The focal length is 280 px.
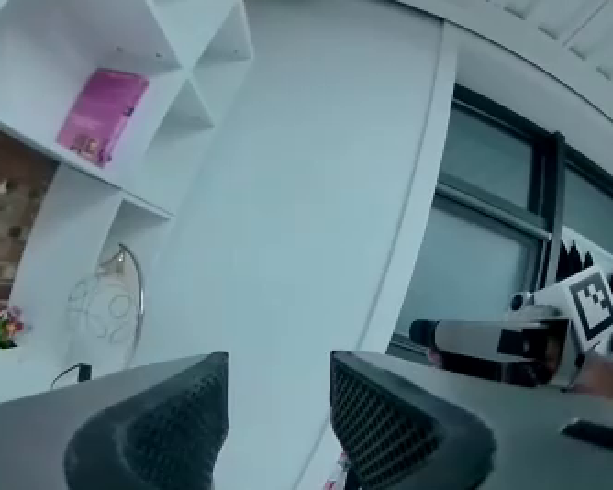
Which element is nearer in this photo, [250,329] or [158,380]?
[158,380]

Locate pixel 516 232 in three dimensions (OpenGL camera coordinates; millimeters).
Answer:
(1216, 50, -1415)

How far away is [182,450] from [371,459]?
67mm

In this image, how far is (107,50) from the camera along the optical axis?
495 mm

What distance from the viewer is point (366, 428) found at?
9.5 cm

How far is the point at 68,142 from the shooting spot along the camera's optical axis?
0.478m

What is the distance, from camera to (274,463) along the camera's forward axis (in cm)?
89.2

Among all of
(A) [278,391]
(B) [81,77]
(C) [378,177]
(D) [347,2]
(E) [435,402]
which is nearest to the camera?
(E) [435,402]

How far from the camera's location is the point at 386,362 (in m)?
0.106

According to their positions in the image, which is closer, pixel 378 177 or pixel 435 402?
pixel 435 402

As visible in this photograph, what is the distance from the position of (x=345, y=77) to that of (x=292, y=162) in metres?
0.487

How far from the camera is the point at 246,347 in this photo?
3.066 feet

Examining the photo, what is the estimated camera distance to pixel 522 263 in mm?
1409

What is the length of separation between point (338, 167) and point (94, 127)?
81.9cm

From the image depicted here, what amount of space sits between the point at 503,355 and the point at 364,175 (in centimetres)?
92.6

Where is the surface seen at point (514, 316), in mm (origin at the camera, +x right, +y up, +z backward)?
(230, -83, -271)

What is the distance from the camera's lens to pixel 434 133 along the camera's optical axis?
1.090 m

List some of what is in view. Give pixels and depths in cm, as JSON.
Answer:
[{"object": "lamp", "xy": [107, 301], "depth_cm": 39.6}]
